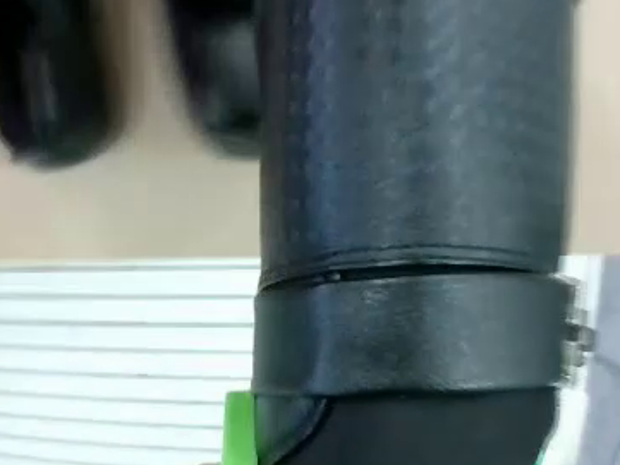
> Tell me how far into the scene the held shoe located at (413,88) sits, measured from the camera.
10 centimeters.
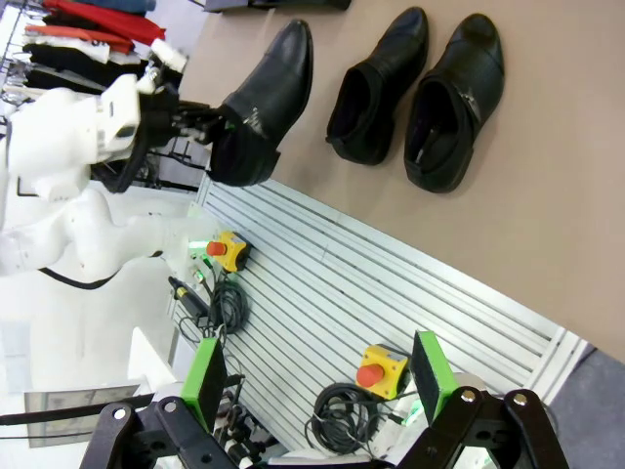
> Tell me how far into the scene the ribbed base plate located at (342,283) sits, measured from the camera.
73 centimeters.
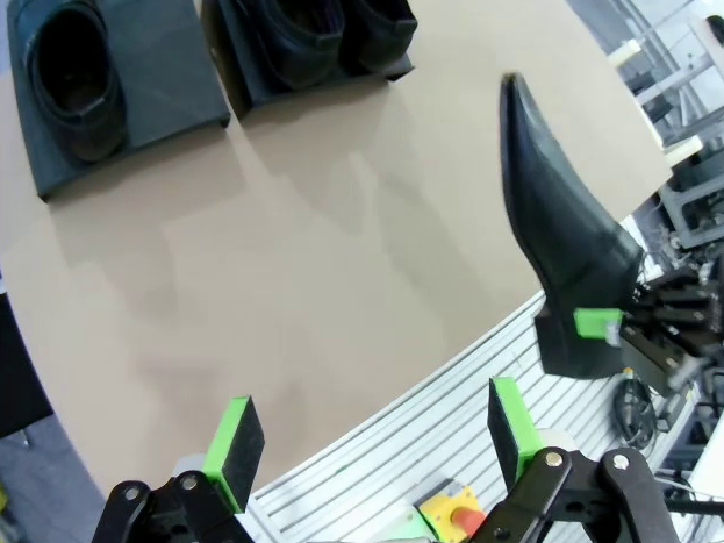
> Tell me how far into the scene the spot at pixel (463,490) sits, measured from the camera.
55 centimeters.
